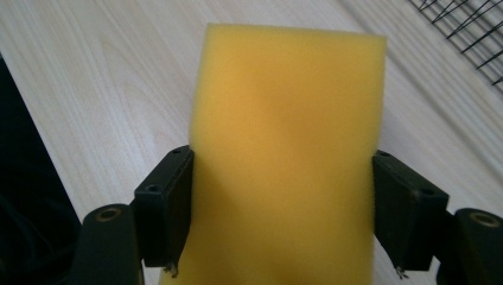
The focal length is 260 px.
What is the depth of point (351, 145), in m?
0.080
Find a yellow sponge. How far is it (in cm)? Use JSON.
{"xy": [288, 97], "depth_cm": 8.2}
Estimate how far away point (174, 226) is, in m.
0.070
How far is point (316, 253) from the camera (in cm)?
7.9
